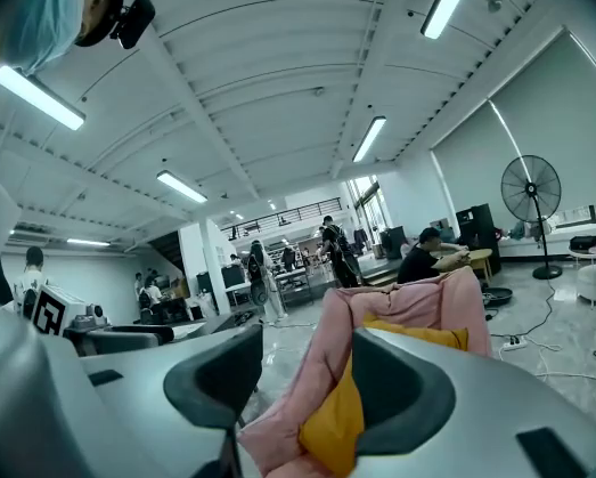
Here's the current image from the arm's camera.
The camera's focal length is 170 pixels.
<question>Estimate the distance from the camera to the spot at pixel (347, 281). I need it in m. Digits only.</question>
<answer>3.12</answer>
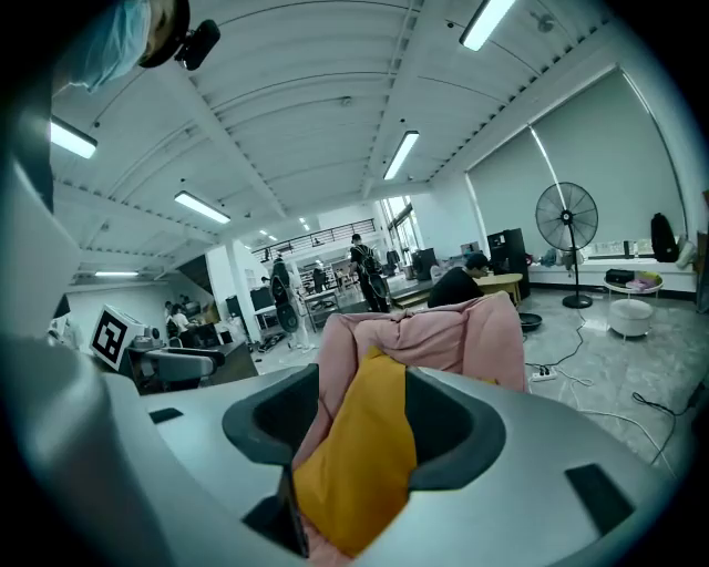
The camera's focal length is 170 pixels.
<question>Estimate the distance from the camera to the spot at pixel (360, 261). I need it in m. Digits only.</question>
<answer>2.95</answer>
